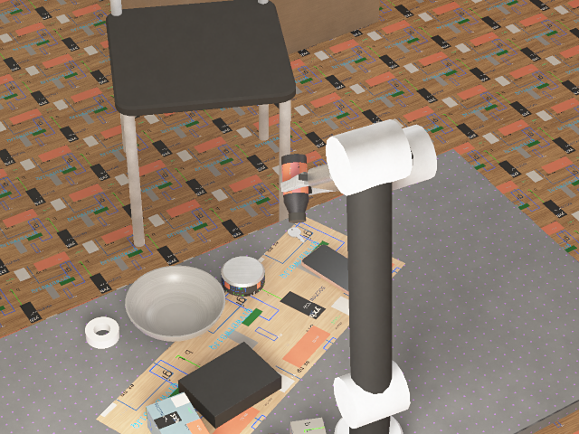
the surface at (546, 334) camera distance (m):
2.8
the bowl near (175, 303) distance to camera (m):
2.8
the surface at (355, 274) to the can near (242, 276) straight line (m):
0.6
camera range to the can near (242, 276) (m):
2.9
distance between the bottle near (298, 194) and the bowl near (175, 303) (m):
0.4
